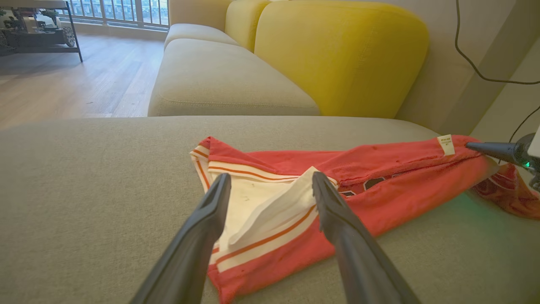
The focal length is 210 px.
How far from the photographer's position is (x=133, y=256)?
0.572 feet

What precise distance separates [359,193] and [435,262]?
0.372 feet

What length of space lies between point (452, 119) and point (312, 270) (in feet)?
2.662

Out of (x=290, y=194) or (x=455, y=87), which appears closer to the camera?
(x=290, y=194)

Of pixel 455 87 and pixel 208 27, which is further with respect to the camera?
pixel 208 27

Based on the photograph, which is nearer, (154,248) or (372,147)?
(154,248)

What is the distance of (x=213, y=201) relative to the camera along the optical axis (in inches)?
3.37

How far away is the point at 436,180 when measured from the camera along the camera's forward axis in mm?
283

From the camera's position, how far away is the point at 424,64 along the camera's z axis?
71.5 cm

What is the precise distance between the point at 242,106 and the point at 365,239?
0.598 metres

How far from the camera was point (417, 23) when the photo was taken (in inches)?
24.93

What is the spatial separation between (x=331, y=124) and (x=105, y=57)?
8.025 feet

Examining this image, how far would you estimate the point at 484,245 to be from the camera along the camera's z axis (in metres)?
0.267

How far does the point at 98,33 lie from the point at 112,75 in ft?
6.677

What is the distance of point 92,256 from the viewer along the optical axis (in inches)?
6.58

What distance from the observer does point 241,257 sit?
7.15 inches

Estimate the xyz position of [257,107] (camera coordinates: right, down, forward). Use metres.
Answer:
(-0.041, -0.168, 0.641)

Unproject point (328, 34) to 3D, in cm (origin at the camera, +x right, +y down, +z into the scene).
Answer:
(21.3, -46.6, 75.1)

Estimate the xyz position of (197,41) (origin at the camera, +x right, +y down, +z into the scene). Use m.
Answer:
(-0.453, -0.747, 1.269)

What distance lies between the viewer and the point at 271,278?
17.9 cm

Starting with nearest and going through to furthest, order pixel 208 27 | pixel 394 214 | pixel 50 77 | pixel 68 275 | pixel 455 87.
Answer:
1. pixel 68 275
2. pixel 394 214
3. pixel 455 87
4. pixel 50 77
5. pixel 208 27

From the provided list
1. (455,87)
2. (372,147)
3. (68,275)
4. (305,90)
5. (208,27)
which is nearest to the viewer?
(68,275)

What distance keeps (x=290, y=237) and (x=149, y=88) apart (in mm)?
1637
